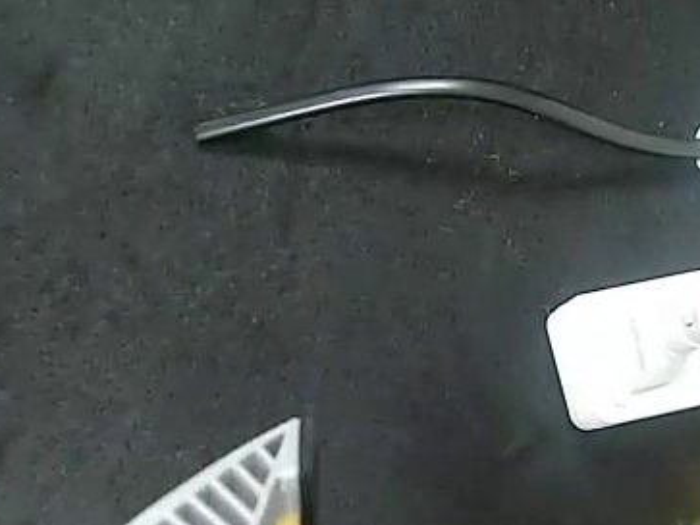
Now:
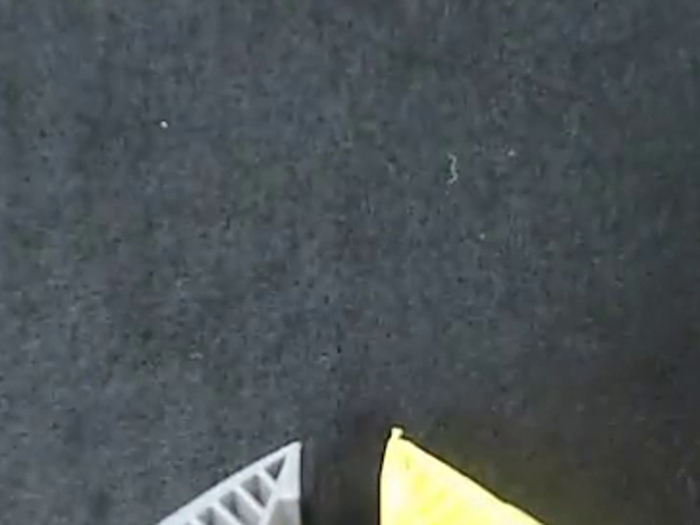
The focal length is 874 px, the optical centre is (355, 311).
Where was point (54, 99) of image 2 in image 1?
hidden
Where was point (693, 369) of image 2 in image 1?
out of view
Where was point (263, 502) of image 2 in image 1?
on the gripper
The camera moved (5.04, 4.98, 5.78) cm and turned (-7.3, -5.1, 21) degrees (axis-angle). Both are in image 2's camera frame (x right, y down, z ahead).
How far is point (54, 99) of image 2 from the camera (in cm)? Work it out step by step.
Match in image 1: hidden, so can't triangulate
Estimated depth ≈ 14.1 cm
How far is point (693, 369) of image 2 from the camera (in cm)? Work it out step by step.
Match in image 1: out of view, so can't triangulate
Estimated depth ≈ 13.6 cm
